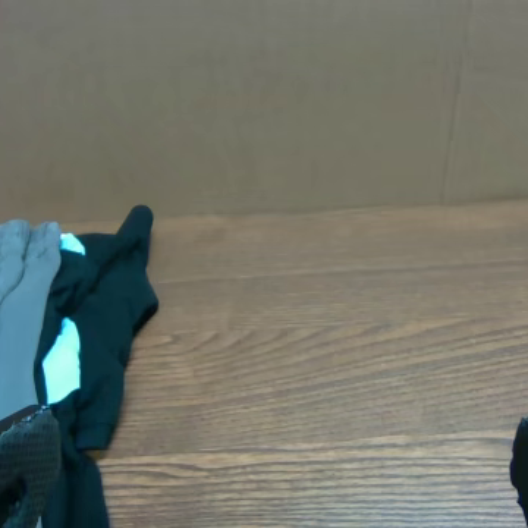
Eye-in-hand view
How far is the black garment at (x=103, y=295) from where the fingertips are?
348 mm from the fingertips.
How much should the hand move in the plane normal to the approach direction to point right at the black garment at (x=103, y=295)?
You'd move 159 mm to the left and 130 mm down.
